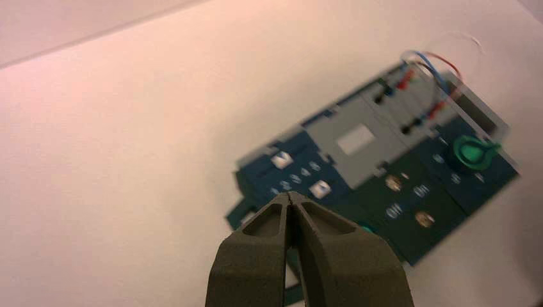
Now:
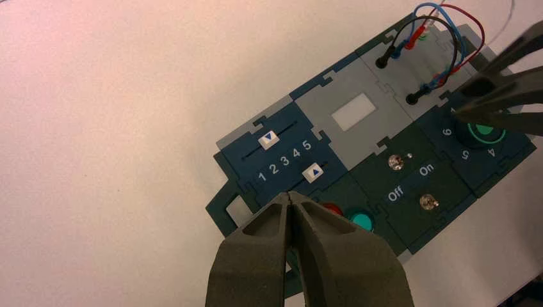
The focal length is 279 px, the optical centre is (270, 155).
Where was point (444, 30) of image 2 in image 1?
[429, 73]
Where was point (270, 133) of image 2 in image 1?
[283, 154]
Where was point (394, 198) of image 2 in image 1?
[393, 215]
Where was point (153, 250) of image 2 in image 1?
[170, 263]
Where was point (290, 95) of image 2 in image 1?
[300, 124]
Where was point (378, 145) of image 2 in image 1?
[378, 168]
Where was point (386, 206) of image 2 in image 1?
[386, 222]
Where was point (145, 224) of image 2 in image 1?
[164, 238]
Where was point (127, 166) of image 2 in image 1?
[152, 185]
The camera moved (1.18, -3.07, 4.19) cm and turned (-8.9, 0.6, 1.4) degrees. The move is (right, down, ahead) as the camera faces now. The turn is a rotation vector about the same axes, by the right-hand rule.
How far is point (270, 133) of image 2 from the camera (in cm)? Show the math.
In image 1: (283, 154)
Lens distortion: small
With the camera's turn undone = (283, 154) rotated by (8.9, -0.6, -1.4) degrees = (280, 110)
Parallax in y = 110 - 133 = -23 px
Pixels from centre = 110 - 155 = -45 px
Depth = (focal length * move down - pixels from centre * move ahead) / parallax = (279 * (-3.07) - (-45) * 4.19) / (-23) = (-856.53 - (-188.55)) / (-23) = -667.98 / (-23) = 29.0 cm
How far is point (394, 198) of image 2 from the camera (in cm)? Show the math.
In image 1: (393, 215)
Lens distortion: small
With the camera's turn undone = (393, 215) rotated by (8.9, -0.6, -1.4) degrees = (388, 168)
Parallax in y = 168 - 198 = -30 px
Pixels from centre = 168 - 155 = 13 px
Depth = (focal length * move down - pixels from centre * move ahead) / parallax = (279 * (-3.07) - 13 * 4.19) / (-30) = (-856.53 - 54.47) / (-30) = -911 / (-30) = 30.4 cm
